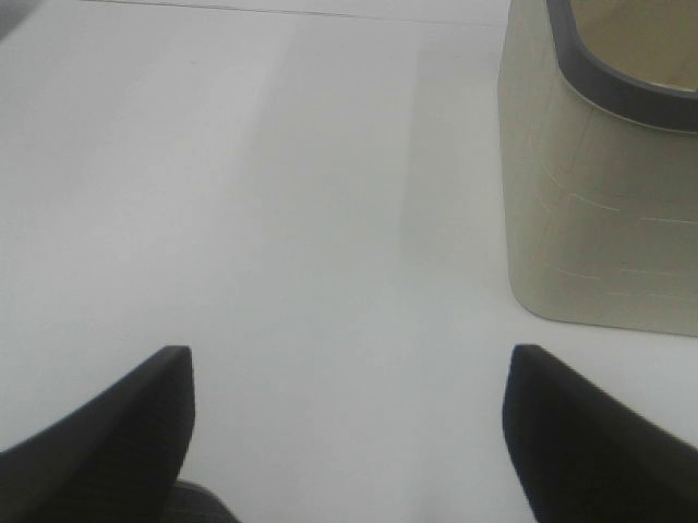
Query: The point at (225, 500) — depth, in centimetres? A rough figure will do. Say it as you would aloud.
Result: Thirty-two centimetres
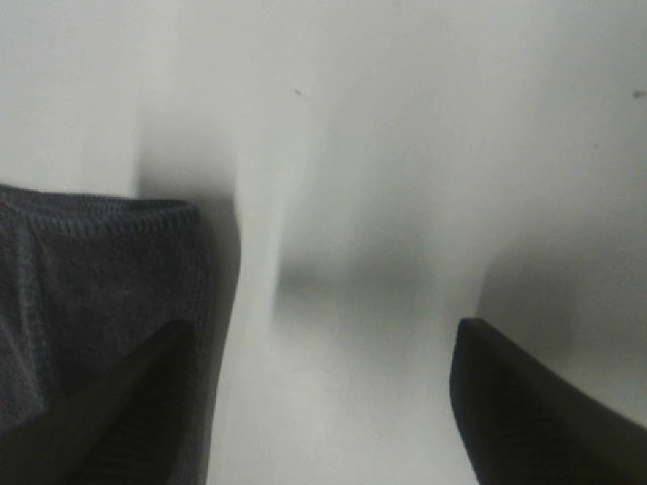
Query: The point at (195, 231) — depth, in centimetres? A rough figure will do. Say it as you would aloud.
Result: Fifteen centimetres
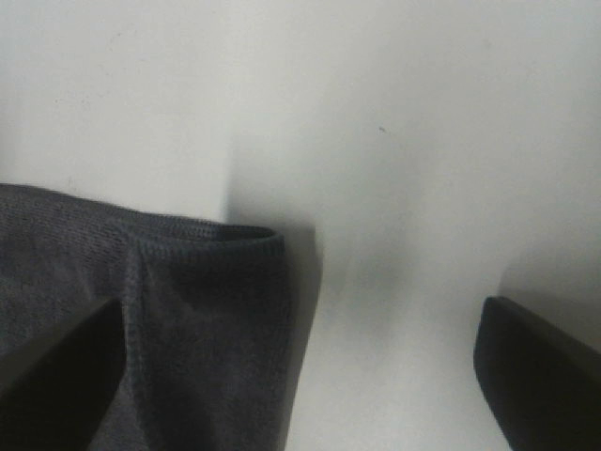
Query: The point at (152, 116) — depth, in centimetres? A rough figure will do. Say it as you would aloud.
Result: Nineteen centimetres
